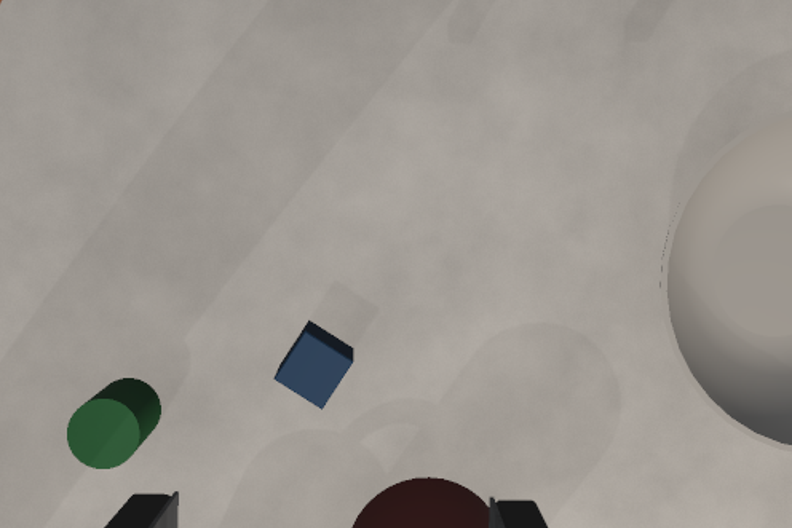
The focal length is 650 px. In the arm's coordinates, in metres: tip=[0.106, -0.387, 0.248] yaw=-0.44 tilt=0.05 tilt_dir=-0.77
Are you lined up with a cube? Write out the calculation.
Cube: pixel (315, 364)
Spot straight below the gripper: (346, 337)
Gap right in the picture: about -0.014 m
Gap up in the picture: about -0.007 m
Picture right, in the arm's axes = (cos(yaw), sin(yaw)) = (cos(-0.44), sin(-0.44)) = (0.905, -0.426)
Picture up, in the arm's axes = (-sin(yaw), cos(yaw)) = (0.426, 0.905)
Move = gap right * picture right + gap up * picture up = -0.014 * (0.905, -0.426) + (-0.007) * (0.426, 0.905) = (-0.016, 0.000) m
Target = tip + move = (0.106, -0.387) + (-0.016, 0.000) = (0.090, -0.387) m
Length of the move = sqrt((-0.016)^2 + 0.000^2) = 0.016 m
Lined up (within 0.02 m)? 0.016 < 0.02, so yes
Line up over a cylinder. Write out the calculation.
Cylinder: pixel (114, 423)
Spot straight below the gripper: (346, 337)
Gap right in the picture: about -0.104 m
Gap up in the picture: about -0.032 m
Picture right, in the arm's axes = (cos(yaw), sin(yaw)) = (cos(-0.44), sin(-0.44)) = (0.905, -0.426)
Picture up, in the arm's axes = (-sin(yaw), cos(yaw)) = (0.426, 0.905)
Move = gap right * picture right + gap up * picture up = -0.104 * (0.905, -0.426) + (-0.032) * (0.426, 0.905) = (-0.108, 0.015) m
Target = tip + move = (0.106, -0.387) + (-0.108, 0.015) = (-0.002, -0.372) m
Length of the move = sqrt((-0.108)^2 + 0.015^2) = 0.109 m
Lined up before moving (within 0.02 m)? 0.109 >= 0.02, so no
